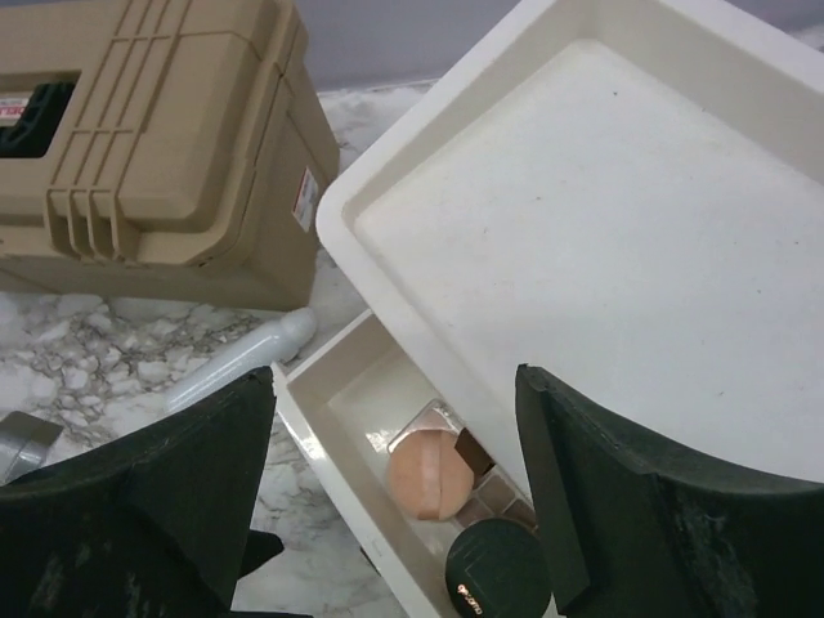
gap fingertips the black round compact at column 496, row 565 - 19.9 centimeters
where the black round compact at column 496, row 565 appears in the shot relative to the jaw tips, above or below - below
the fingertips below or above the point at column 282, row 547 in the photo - above
